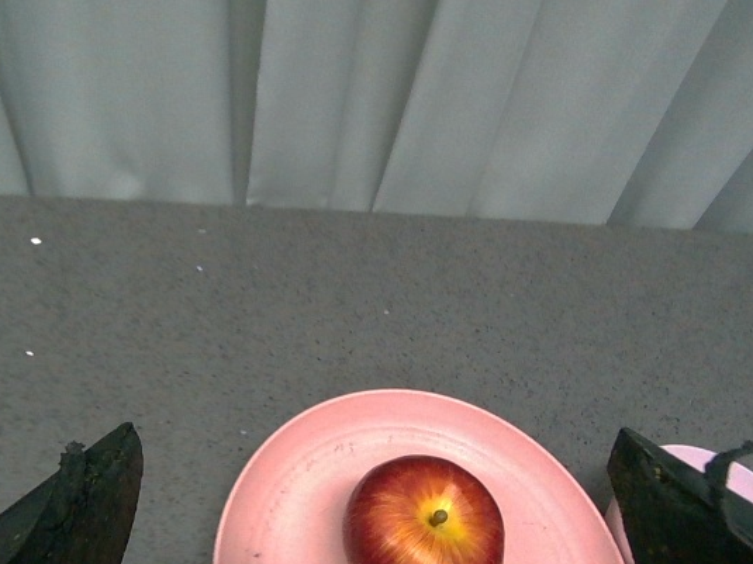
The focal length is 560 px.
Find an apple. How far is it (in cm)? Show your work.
Location: (424, 525)
Edge pixels: (344, 540), (503, 540)
Span in the image = 503 - 344 = 159 px
Real span ≈ 7.5 cm
Depth = focal length · real span / span in the image = 560 · 7.5 / 159 = 26.4 cm
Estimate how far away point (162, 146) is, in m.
0.492
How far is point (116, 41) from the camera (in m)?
0.426
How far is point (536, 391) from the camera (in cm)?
43.2
